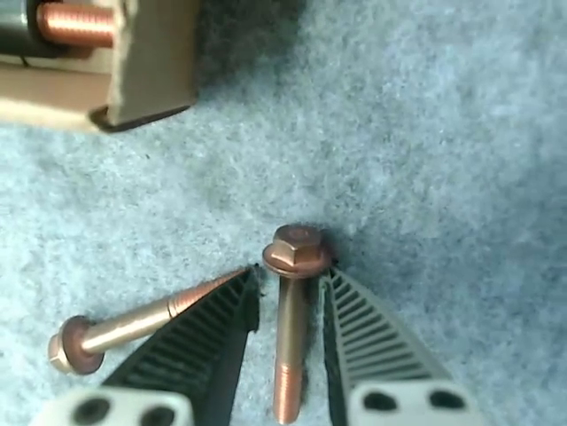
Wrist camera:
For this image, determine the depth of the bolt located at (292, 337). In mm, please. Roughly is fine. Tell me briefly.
128 mm from the camera.
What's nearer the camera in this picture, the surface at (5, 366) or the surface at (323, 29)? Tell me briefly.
The surface at (323, 29) is closer.
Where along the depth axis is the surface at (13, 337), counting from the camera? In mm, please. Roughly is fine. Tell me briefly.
Somewhere near 152 mm.
